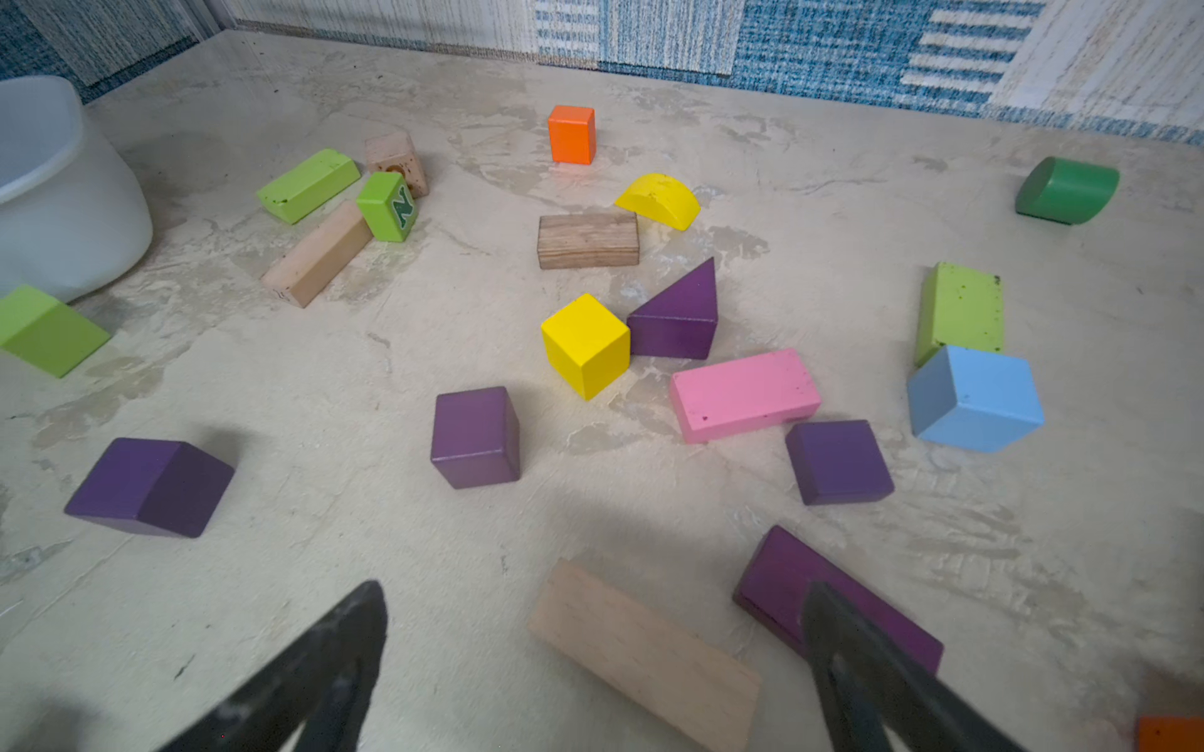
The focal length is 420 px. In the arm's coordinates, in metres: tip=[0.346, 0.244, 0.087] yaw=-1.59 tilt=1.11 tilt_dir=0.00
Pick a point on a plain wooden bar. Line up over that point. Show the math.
Plain wooden bar: pixel (646, 652)
Where the gripper would land: (606, 647)
Error right in the picture ≈ 0.013 m
Error up in the picture ≈ -0.001 m
Picture right, in the arm's axes = (cos(yaw), sin(yaw)) = (cos(-1.59), sin(-1.59)) = (-0.019, -1.000)
Picture up, in the arm's axes = (-sin(yaw), cos(yaw)) = (1.000, -0.019)
Move = error right · picture right + error up · picture up = 0.013 · (-0.019, -1.000) + (-0.001) · (1.000, -0.019) = (-0.001, -0.013) m
New position = tip + move = (0.346, 0.244) + (-0.001, -0.013) = (0.345, 0.231) m
Distance to move = √((-0.001)² + (-0.013)²) = 0.013 m
Lined up already (within 0.02 m)? 0.013 < 0.02, so yes
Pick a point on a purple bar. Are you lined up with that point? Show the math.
Purple bar: pixel (782, 572)
Where the gripper would land: (606, 647)
Error right in the picture ≈ 0.064 m
Error up in the picture ≈ 0.022 m
Picture right, in the arm's axes = (cos(yaw), sin(yaw)) = (cos(-1.59), sin(-1.59)) = (-0.019, -1.000)
Picture up, in the arm's axes = (-sin(yaw), cos(yaw)) = (1.000, -0.019)
Move = error right · picture right + error up · picture up = 0.064 · (-0.019, -1.000) + 0.022 · (1.000, -0.019) = (0.021, -0.064) m
New position = tip + move = (0.346, 0.244) + (0.021, -0.064) = (0.367, 0.180) m
Distance to move = √(0.021² + (-0.064)²) = 0.067 m
Lined up (within 0.02 m)? 0.067 ≥ 0.02, so no
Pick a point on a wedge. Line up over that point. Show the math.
Wedge: pixel (681, 315)
Where the gripper would land: (606, 647)
Error right in the picture ≈ 0.037 m
Error up in the picture ≈ 0.122 m
Picture right, in the arm's axes = (cos(yaw), sin(yaw)) = (cos(-1.59), sin(-1.59)) = (-0.019, -1.000)
Picture up, in the arm's axes = (-sin(yaw), cos(yaw)) = (1.000, -0.019)
Move = error right · picture right + error up · picture up = 0.037 · (-0.019, -1.000) + 0.122 · (1.000, -0.019) = (0.121, -0.039) m
New position = tip + move = (0.346, 0.244) + (0.121, -0.039) = (0.467, 0.205) m
Distance to move = √(0.121² + (-0.039)²) = 0.127 m
Lined up already (within 0.02 m)? 0.127 ≥ 0.02, so no
